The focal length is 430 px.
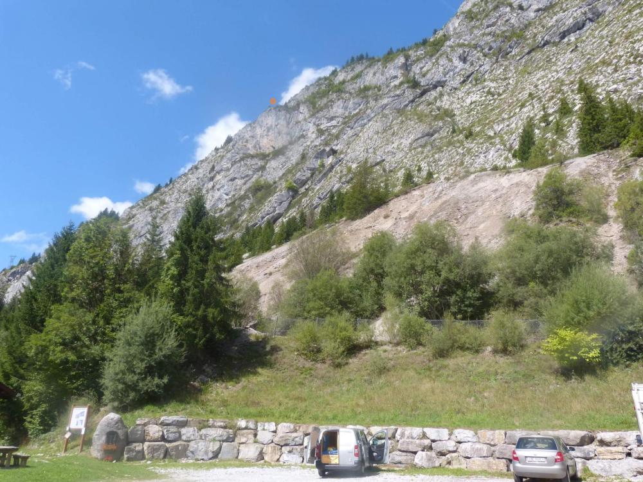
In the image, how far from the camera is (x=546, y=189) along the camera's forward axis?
39.3m

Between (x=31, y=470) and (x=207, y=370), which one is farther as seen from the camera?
(x=207, y=370)

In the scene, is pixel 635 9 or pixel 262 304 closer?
pixel 262 304

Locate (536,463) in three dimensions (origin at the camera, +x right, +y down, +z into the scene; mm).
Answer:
(5706, 5893, 11344)

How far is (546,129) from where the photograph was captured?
6172 centimetres

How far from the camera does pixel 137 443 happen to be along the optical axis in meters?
17.6

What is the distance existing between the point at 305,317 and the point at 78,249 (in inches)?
674

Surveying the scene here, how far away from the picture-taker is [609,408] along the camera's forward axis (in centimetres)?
1681

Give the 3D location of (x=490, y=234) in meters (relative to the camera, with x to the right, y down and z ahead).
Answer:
(16.10, -0.64, 40.78)

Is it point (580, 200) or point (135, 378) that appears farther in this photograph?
point (580, 200)

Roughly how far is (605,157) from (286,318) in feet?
119

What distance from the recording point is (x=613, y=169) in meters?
41.6

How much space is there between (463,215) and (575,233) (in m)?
15.2

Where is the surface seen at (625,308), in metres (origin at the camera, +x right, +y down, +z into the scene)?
(15.34, 3.43, 21.59)

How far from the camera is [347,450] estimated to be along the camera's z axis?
1309 cm

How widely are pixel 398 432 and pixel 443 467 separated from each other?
1.92 metres

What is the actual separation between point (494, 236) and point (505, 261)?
312 inches

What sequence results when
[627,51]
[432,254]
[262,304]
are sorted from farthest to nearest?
[627,51] → [262,304] → [432,254]

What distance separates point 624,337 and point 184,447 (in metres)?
21.3

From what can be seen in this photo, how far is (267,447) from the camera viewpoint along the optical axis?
17375mm

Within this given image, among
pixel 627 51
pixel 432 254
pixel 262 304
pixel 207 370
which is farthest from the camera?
pixel 627 51

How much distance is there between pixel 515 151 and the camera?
61.8m

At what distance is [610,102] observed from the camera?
49.7 metres
